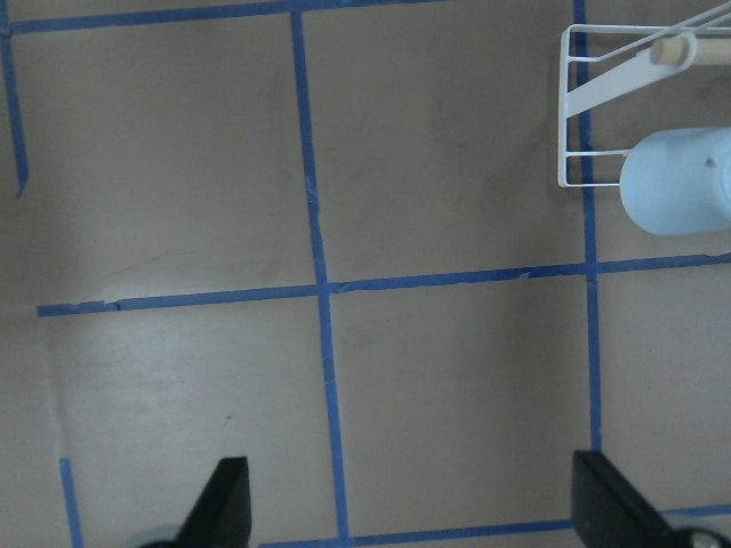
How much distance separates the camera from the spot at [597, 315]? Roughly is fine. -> About 48 cm.
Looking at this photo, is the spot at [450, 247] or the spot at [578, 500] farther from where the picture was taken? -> The spot at [450, 247].
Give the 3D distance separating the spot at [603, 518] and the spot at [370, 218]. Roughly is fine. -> About 36 cm.
